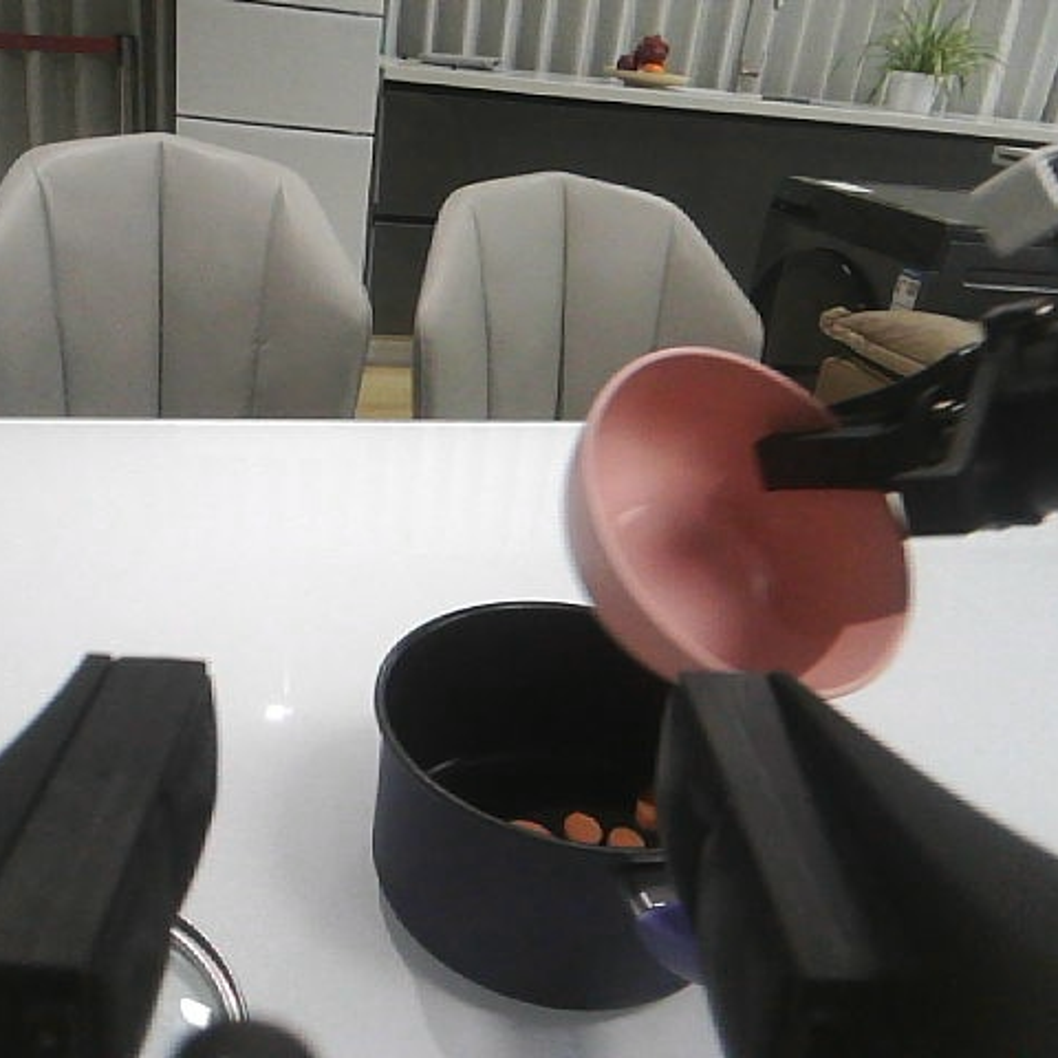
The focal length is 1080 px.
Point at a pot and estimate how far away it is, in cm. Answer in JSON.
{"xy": [516, 715], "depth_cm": 53.0}
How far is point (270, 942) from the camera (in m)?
0.43
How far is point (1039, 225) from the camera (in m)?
0.31
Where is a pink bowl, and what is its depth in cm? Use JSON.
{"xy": [713, 571], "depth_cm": 41.2}
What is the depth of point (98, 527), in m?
0.73
